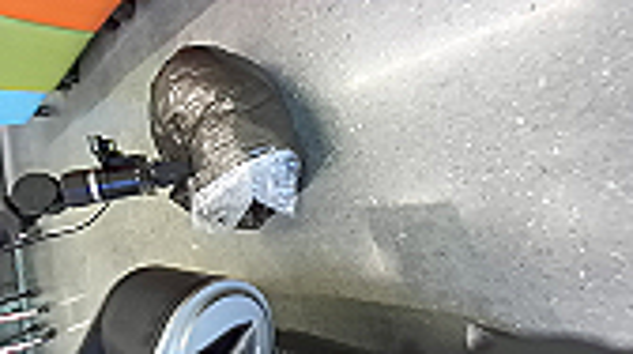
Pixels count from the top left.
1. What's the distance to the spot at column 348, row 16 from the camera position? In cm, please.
55.9 centimeters.
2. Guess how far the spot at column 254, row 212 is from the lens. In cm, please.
67.6 centimeters.
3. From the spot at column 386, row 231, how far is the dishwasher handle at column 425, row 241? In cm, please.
No dishwasher handle in this image.
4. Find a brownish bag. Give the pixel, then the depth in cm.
column 220, row 103, 53.3 centimeters
